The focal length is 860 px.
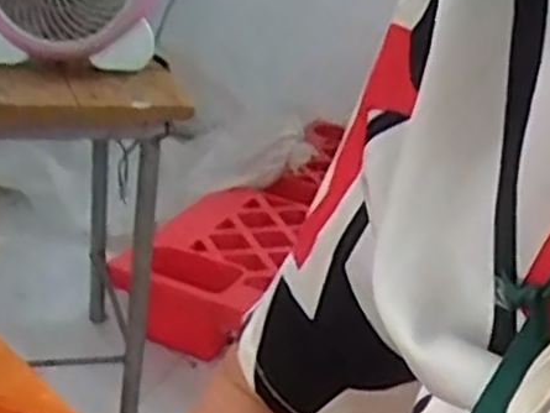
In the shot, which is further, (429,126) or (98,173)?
(98,173)

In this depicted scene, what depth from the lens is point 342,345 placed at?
14.89 inches

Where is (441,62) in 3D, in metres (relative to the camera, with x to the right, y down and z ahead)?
(0.049, -0.042, 0.258)

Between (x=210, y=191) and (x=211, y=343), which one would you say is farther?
(x=210, y=191)

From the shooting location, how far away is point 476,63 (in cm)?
25.7

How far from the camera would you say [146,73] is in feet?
3.828

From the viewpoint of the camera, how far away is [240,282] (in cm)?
141.9

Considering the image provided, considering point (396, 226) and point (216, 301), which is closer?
point (396, 226)

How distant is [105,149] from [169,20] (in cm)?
68.3

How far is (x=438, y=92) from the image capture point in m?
0.260

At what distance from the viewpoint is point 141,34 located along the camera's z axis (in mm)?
1132

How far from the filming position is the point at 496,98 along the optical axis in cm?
25.8

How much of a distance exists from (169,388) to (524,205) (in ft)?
3.848

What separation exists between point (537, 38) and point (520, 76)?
0.011 meters

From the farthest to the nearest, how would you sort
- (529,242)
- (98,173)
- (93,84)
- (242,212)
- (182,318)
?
1. (242,212)
2. (182,318)
3. (98,173)
4. (93,84)
5. (529,242)

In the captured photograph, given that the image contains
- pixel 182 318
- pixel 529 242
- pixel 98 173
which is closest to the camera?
pixel 529 242

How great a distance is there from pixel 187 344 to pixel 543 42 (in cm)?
119.0

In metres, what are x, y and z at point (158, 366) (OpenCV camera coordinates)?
(-0.183, 0.252, 1.344)

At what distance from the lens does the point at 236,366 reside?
0.387m

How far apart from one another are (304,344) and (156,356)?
3.271 feet

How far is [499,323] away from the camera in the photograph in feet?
0.841

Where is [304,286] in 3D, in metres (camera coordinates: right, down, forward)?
(0.012, 0.032, 0.351)

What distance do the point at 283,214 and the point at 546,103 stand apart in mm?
1412
